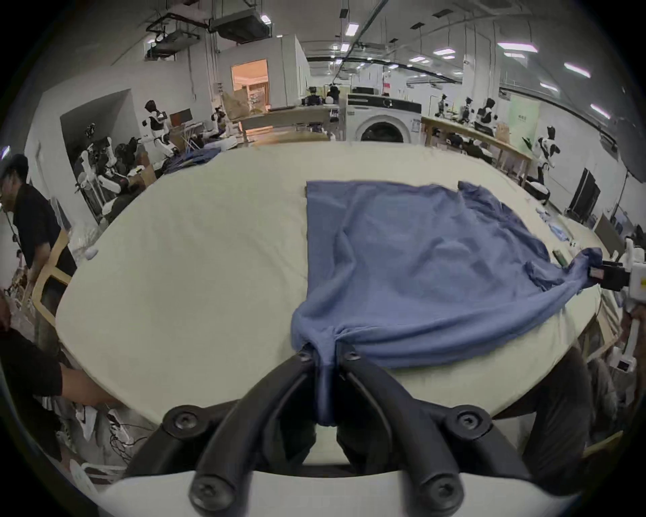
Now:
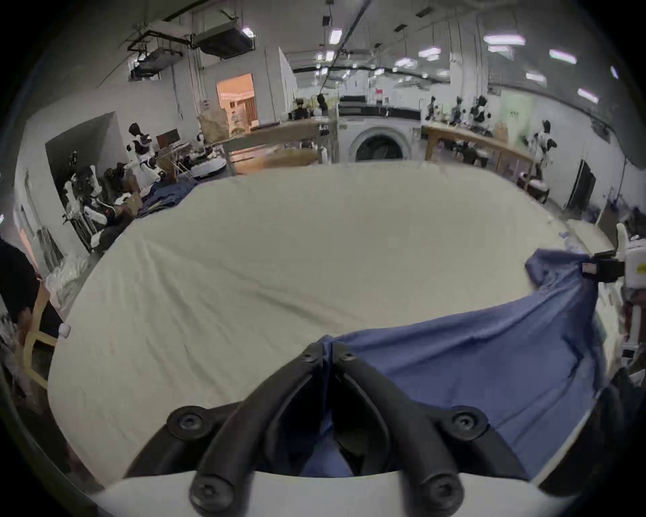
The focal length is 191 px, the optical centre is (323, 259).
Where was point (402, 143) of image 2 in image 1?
[403, 132]
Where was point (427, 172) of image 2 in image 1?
[419, 152]
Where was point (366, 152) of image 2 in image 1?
[371, 137]
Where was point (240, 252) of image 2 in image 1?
[268, 184]
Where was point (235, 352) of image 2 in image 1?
[264, 228]
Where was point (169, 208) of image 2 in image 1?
[199, 165]
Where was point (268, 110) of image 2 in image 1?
[281, 96]
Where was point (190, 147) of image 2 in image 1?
[202, 127]
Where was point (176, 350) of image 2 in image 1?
[215, 232]
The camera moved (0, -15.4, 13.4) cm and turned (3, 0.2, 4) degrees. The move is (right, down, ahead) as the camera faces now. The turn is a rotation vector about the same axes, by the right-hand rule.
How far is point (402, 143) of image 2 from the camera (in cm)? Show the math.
Same point in image 1: (403, 132)
Lens distortion: too large to triangulate
Estimated depth ≈ 108.6 cm
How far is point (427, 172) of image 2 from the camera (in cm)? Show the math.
Same point in image 1: (419, 152)
Lens distortion: too large to triangulate
Estimated depth ≈ 67.2 cm
